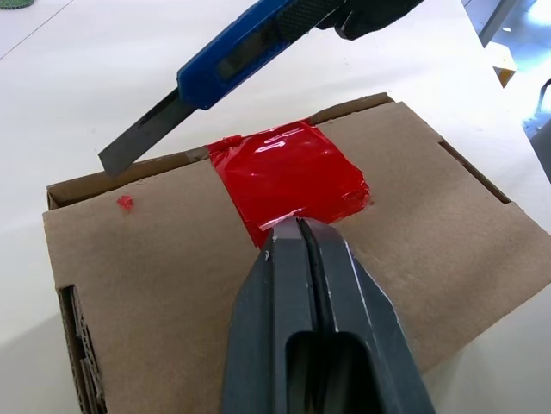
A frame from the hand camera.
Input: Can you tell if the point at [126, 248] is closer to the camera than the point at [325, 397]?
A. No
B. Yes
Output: A
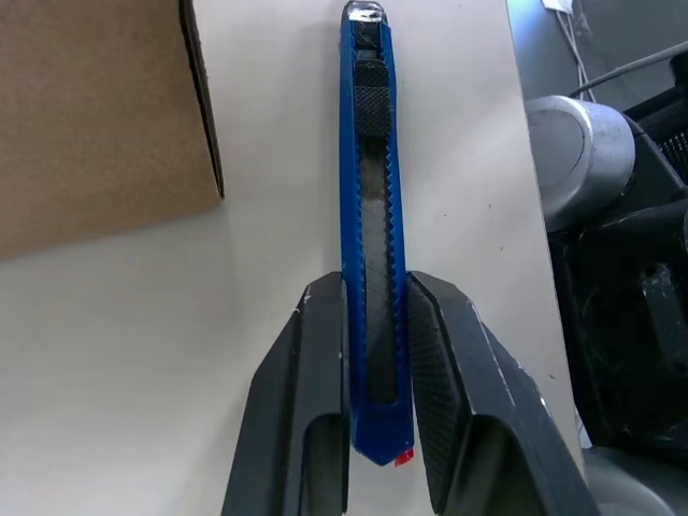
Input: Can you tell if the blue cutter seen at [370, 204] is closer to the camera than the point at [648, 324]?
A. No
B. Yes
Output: B
